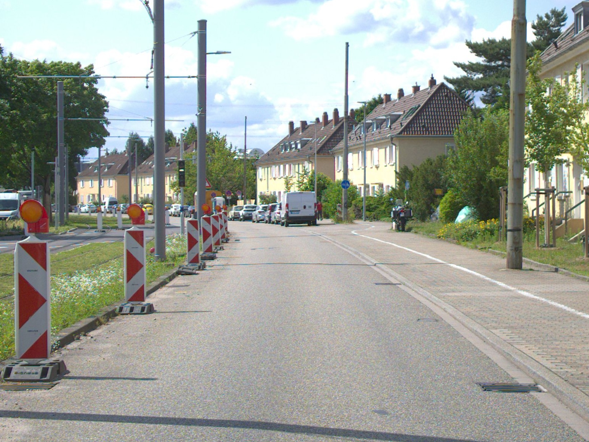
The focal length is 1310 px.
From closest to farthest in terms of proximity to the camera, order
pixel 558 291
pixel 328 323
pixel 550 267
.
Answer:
1. pixel 328 323
2. pixel 558 291
3. pixel 550 267

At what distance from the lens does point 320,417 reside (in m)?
8.96

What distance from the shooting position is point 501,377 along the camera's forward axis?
11.2m

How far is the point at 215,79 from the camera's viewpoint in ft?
199

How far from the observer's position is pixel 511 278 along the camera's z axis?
2409cm

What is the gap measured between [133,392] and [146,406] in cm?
55

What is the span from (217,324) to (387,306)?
3234 millimetres

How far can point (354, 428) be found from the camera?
8.67m

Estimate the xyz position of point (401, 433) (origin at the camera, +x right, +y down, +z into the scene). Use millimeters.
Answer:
(682, 1355, 8404)

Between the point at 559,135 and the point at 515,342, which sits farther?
the point at 559,135

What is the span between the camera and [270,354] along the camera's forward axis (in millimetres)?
12501

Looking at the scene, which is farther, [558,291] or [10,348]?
[558,291]

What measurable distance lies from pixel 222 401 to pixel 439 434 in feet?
6.16

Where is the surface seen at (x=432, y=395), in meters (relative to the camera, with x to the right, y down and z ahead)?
(1.06, 1.33, 10.06)

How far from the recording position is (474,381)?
10942 millimetres

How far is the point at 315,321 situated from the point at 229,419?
23.5 feet

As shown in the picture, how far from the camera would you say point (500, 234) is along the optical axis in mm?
41424

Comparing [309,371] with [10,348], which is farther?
[10,348]

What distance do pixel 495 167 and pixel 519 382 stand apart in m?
34.5

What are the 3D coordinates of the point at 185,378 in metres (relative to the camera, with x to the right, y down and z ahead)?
(-0.90, 1.30, 10.94)

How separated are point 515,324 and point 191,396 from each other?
6.44 m

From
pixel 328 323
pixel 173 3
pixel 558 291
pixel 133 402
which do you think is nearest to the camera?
pixel 133 402

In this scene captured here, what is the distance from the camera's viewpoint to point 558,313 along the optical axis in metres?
16.9
